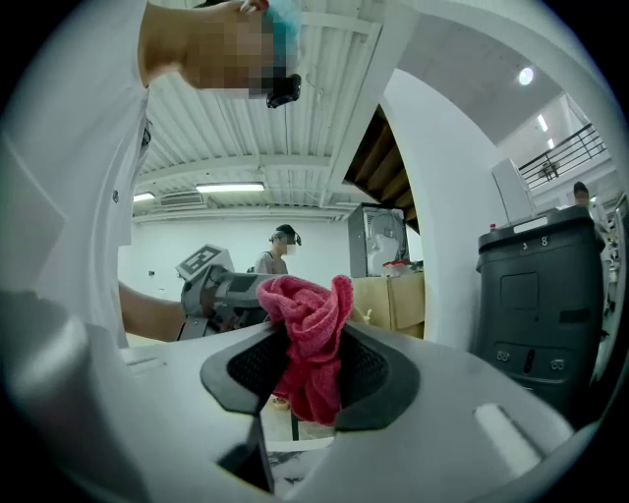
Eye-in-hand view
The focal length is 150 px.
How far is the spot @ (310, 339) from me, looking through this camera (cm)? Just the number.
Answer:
8
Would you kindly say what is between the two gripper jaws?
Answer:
A crumpled pinkish-red cloth is between the gripper jaws.
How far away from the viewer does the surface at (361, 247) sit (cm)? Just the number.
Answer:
161
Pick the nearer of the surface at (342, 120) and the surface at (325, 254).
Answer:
surface at (342, 120)
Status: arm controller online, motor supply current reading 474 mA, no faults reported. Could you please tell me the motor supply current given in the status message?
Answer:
The motor supply current is given as 474 mA.
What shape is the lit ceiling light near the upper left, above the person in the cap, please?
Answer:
Long and thin, like a bar.
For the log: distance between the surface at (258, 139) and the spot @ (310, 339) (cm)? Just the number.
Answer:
231
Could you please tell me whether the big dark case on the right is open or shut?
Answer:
It is shut.
